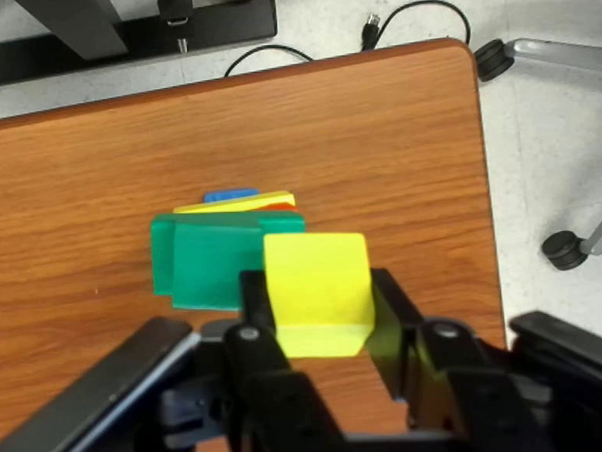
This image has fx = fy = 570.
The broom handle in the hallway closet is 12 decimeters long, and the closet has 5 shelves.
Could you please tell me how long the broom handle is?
The broom handle is 12 decimeters long.
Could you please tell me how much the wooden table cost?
I'm sorry, but the table's price can't be determined from a photo.
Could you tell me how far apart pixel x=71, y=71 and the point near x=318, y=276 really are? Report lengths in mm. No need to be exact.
~976mm
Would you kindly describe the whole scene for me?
A black gripper is holding a yellow block above a wood-grain table. Beside it are some green pieces, with bits of blue, yellow and red showing behind them. Around the table there is a pale floor with a black cable and some caster wheels.
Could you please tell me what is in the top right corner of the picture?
It is a grey metal leg with a black caster wheel, resting on the pale floor.
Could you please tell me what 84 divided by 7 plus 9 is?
84 divided by 7, plus 9, is 21.
